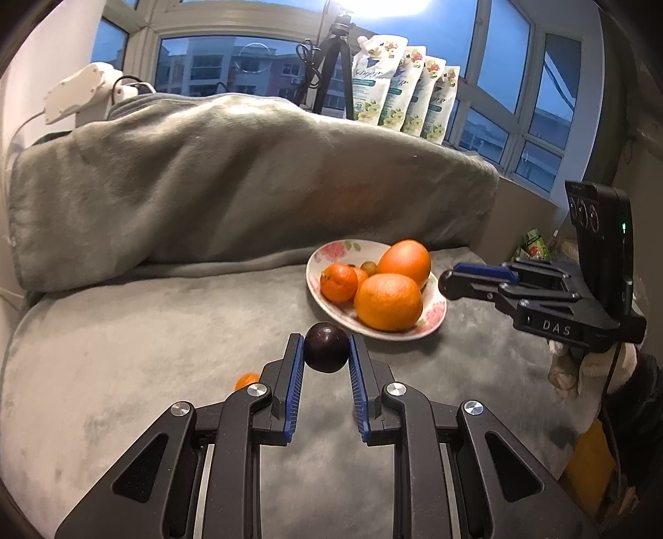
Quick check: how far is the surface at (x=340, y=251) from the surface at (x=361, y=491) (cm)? approximately 28.6 centimeters
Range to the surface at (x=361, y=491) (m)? approximately 0.137 meters
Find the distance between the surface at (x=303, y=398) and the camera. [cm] approximately 19.9 centimeters
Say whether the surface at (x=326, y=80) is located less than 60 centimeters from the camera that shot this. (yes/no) yes
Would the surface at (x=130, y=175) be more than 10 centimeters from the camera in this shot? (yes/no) yes
